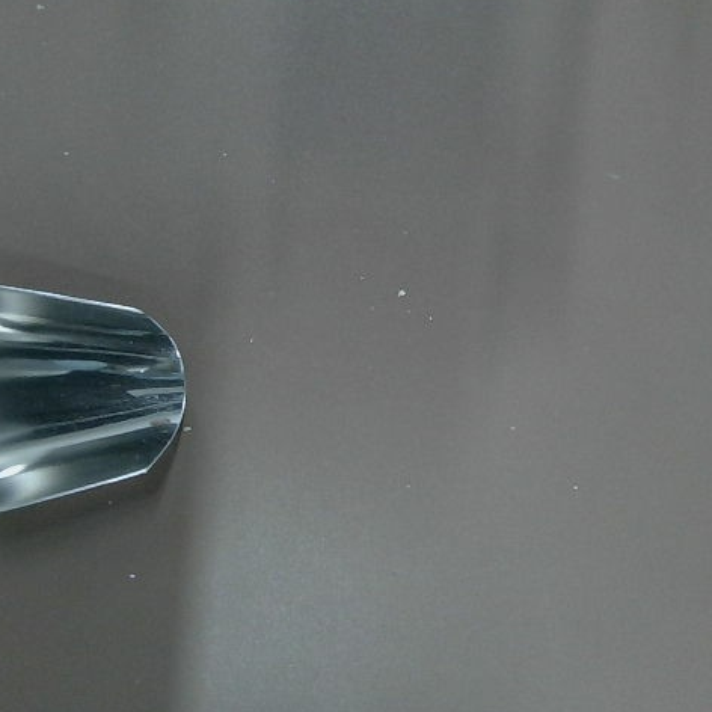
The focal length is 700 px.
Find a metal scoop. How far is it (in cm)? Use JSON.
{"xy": [3, 398], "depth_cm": 29.8}
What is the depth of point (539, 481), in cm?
32.4
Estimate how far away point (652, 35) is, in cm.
31.7
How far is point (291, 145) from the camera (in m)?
0.313
